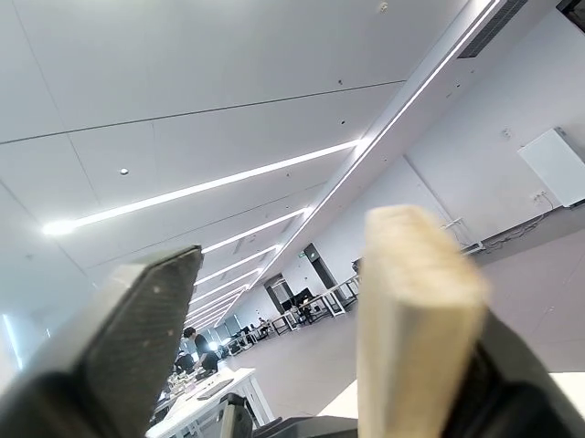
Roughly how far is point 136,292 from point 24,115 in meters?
2.278

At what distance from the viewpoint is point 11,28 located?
4.053 feet

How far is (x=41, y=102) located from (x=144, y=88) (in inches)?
22.53

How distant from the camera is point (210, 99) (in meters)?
2.111

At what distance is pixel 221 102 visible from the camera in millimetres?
2186

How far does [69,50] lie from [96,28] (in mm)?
189

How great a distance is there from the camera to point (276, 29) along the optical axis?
1.889m

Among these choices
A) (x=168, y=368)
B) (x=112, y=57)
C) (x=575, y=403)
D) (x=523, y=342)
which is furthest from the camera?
(x=112, y=57)

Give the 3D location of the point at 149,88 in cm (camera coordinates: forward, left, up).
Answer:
(182.3, 93.2, 96.2)

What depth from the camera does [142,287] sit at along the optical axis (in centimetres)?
6.6

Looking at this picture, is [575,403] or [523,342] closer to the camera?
[523,342]

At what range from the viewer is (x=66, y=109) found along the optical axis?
5.534 feet

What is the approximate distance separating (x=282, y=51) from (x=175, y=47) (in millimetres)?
773

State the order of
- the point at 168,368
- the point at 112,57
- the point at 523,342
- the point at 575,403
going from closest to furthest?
the point at 523,342
the point at 168,368
the point at 575,403
the point at 112,57

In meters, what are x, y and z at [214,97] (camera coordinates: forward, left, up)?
(2.112, 0.587, 1.045)

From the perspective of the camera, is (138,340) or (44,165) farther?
(44,165)

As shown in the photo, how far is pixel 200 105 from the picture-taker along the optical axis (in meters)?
2.118

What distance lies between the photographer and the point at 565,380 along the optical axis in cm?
36.1

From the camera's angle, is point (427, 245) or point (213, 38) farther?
point (213, 38)

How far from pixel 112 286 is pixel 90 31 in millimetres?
1978

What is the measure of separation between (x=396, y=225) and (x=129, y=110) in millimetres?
2298

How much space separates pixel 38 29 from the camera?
1.298 m

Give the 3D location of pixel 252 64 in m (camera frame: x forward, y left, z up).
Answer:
(2.027, 0.283, 1.243)
